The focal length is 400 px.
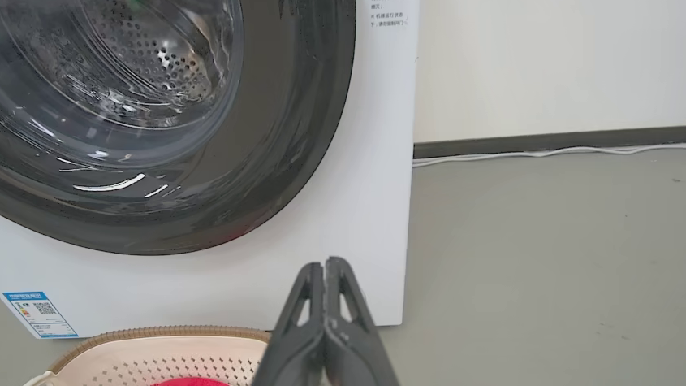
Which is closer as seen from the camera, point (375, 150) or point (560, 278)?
point (375, 150)

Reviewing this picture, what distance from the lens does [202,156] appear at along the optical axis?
1.296 feet

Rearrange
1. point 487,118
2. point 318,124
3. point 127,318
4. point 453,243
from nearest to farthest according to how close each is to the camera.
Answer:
point 318,124
point 127,318
point 453,243
point 487,118

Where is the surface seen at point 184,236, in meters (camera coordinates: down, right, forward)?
(0.050, -0.180, 0.437)

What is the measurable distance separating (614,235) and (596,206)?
0.082 metres

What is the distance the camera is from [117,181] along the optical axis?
0.419 metres

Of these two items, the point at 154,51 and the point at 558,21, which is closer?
the point at 154,51

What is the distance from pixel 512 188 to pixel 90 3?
2.638 ft

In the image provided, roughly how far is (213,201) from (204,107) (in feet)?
0.319

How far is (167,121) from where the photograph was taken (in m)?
0.415

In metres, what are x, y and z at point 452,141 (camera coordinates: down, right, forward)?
(-0.120, 0.261, 0.965)

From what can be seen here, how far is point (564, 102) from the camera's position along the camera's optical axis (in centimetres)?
90.8

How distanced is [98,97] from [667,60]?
1.066m

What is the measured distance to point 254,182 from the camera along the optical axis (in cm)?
39.7

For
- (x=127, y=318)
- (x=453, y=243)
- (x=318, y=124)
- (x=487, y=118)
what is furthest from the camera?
(x=487, y=118)

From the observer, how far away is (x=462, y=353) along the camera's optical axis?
559mm

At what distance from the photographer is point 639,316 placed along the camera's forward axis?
59.1cm

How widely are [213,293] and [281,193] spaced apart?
226 mm

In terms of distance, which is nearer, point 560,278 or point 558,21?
point 560,278

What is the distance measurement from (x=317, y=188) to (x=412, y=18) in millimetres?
195

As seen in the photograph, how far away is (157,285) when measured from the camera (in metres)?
0.525

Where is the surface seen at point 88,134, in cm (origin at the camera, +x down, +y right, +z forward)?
(-6.4, -28.0, 41.5)

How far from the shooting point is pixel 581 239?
72.9cm
